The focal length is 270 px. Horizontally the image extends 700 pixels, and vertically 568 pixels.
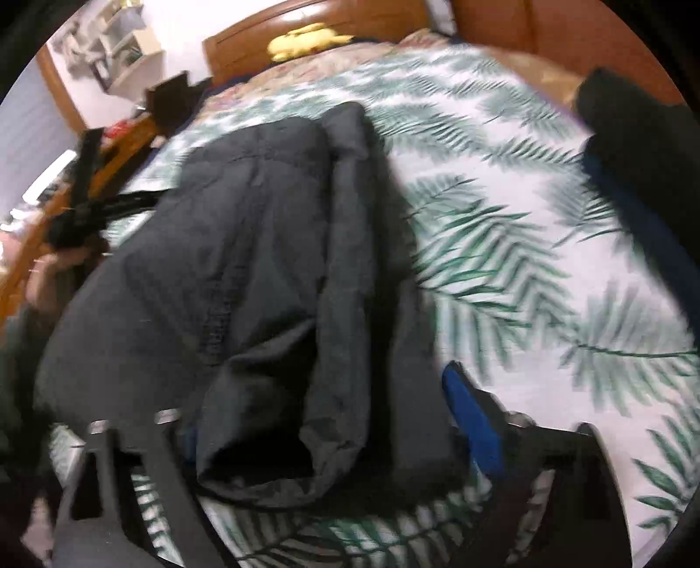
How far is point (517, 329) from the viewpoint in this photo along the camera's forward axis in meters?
0.117

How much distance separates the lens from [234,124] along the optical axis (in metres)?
0.579

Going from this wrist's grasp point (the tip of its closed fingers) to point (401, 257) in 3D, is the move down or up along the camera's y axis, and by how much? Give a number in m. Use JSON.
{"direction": "up", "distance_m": 0.057}

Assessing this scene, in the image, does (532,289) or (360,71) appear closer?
(532,289)

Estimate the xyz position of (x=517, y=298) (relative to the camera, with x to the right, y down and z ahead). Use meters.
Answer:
(0.097, 0.005, 0.127)

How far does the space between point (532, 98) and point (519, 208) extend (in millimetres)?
237

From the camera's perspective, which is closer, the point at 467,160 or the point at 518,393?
the point at 518,393

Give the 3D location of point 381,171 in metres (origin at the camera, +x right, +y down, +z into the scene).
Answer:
(0.036, -0.110, 0.231)

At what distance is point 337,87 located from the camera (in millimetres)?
495

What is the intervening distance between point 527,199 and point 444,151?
0.104m

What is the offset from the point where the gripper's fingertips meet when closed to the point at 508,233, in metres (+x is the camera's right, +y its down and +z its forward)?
(0.110, -0.075, 0.025)

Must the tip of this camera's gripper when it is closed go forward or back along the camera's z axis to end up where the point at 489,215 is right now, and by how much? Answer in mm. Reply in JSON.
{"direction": "forward", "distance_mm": 39}

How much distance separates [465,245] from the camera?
15.9 cm

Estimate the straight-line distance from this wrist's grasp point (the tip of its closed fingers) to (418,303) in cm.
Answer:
5.2

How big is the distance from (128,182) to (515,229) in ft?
3.954

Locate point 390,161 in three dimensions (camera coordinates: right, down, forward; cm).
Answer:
(4.7, -12.5, 23.8)

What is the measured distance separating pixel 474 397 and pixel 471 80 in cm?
45.8

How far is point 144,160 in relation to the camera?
1273 millimetres

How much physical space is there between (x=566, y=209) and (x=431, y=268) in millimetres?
126

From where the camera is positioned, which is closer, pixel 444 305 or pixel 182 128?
pixel 444 305

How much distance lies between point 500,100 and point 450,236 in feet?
0.889

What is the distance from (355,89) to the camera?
17.30 inches

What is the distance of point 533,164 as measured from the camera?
181 mm

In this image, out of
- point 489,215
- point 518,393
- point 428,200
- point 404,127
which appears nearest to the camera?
point 518,393

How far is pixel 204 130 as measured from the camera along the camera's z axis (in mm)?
697

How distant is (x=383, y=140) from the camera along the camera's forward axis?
0.265 meters

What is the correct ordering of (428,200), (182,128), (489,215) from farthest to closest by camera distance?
(182,128) > (428,200) > (489,215)
